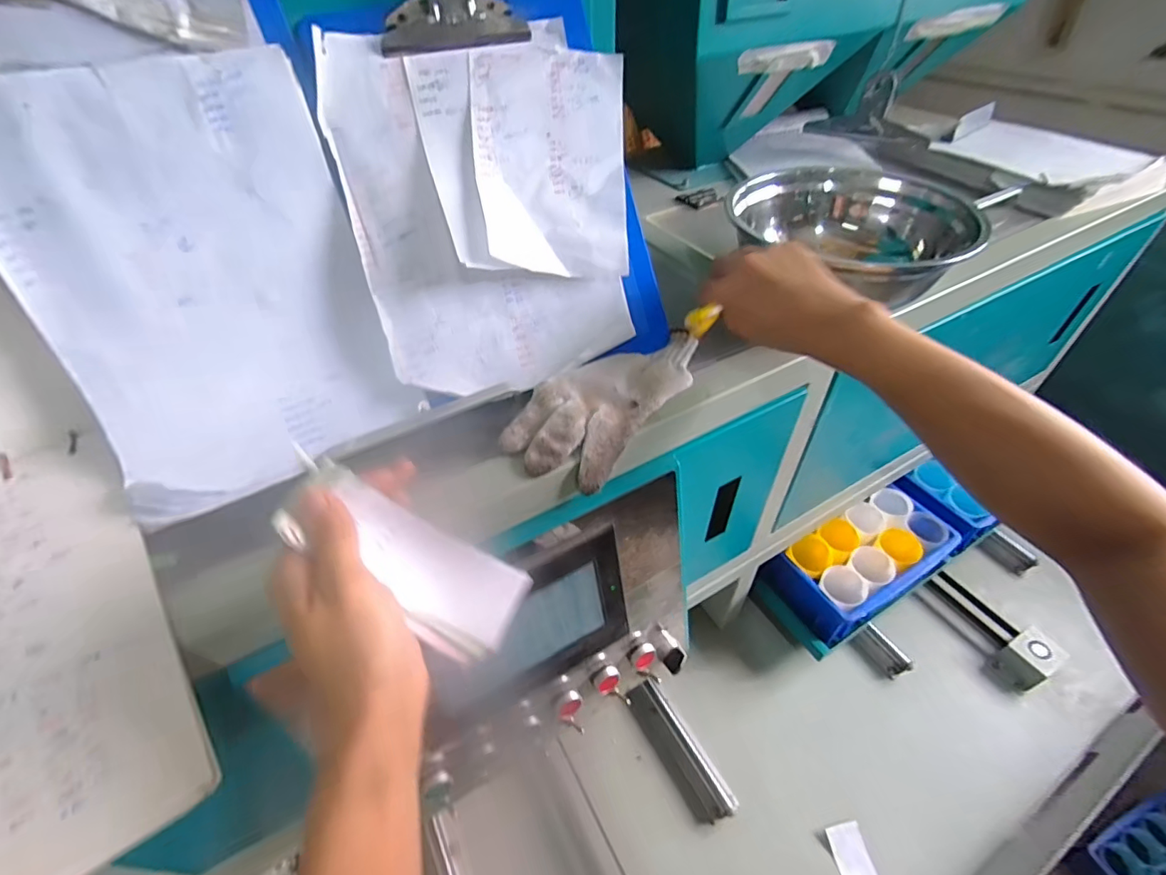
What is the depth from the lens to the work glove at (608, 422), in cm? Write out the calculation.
Opposite edges: (503, 451), (697, 339)
Physical size across the line of sight ≈ 18.8 cm
Apparent size = √((697 − 503)² + (451 − 339)²) = 224 px
Focal length ≈ 510 px
Depth = focal length × physical size ÷ apparent size = 510 × 18.8 ÷ 224 = 42.8 cm
